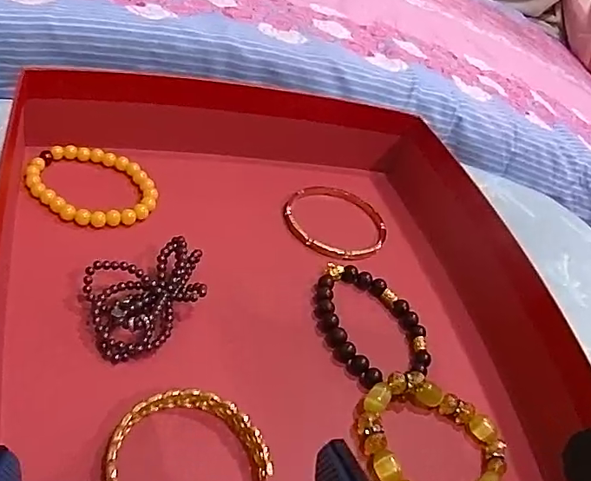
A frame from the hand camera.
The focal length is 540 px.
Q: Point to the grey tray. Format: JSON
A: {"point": null}
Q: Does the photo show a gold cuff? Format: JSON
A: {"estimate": true}
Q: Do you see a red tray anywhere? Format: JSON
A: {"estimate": true}
